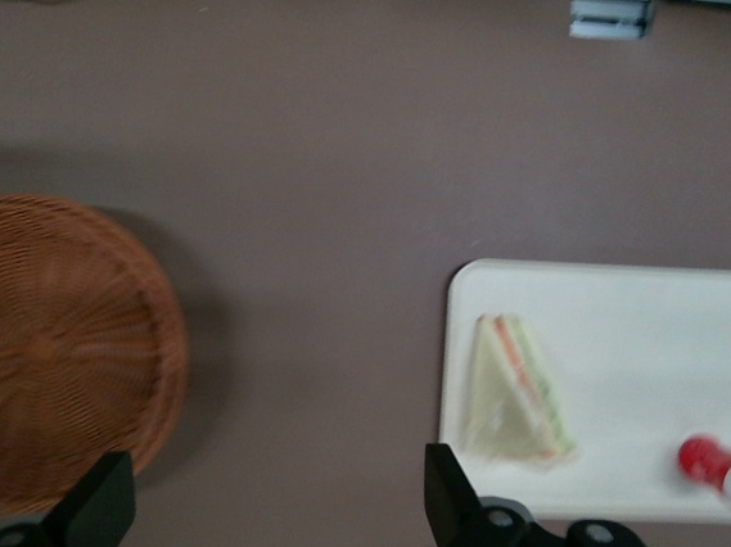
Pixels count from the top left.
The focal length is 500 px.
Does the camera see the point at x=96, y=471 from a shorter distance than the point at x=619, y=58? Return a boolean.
true
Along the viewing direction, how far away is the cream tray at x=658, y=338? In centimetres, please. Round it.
The camera is 53 centimetres from the cream tray at x=658, y=338.
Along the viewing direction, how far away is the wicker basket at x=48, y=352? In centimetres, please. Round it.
Roughly 48 centimetres.
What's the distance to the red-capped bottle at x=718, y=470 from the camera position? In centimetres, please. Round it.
Looks like 48 centimetres.
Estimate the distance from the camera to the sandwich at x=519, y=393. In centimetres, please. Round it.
Estimated at 52 centimetres.
